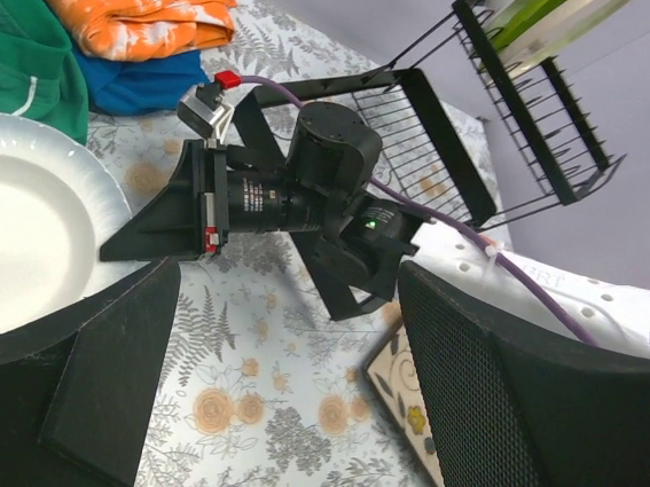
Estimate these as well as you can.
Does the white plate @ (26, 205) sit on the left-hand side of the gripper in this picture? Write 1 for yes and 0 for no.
1
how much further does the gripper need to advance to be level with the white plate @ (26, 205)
In the pointing direction, the distance still to close between the jaws and the white plate @ (26, 205) is 170 mm.
